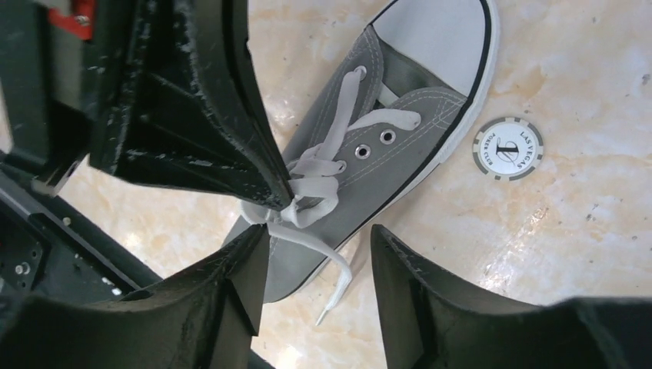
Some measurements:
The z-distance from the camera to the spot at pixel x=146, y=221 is 31.4 cm.
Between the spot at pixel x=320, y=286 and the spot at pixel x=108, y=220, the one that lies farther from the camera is the spot at pixel x=108, y=220.
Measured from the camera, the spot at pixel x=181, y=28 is 7.8 cm away.
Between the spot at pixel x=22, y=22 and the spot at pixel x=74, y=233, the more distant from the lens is the spot at pixel x=74, y=233.
